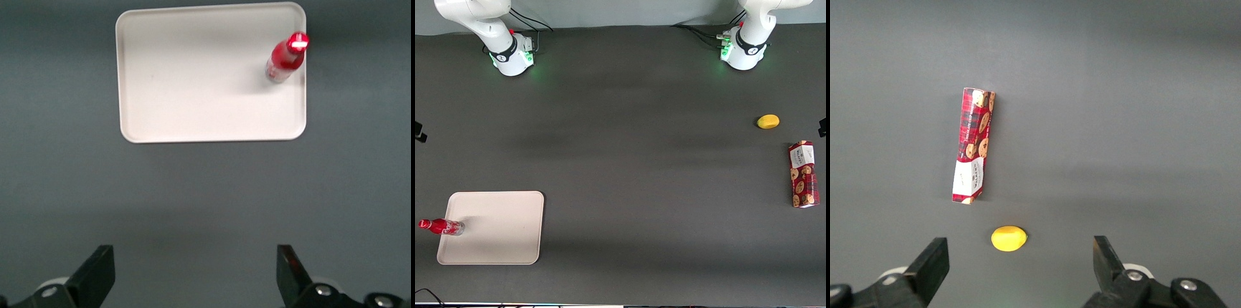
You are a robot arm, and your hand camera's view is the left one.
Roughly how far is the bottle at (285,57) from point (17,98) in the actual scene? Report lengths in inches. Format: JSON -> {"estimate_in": 21.5}
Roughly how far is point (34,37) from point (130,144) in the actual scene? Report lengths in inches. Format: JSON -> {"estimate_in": 11.6}
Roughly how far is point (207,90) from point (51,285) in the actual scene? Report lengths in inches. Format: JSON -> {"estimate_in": 19.4}
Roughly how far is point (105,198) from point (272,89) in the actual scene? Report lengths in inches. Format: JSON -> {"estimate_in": 16.4}
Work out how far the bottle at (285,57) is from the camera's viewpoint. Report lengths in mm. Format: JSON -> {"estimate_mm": 410}
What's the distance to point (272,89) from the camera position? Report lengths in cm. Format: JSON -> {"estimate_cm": 54.9}
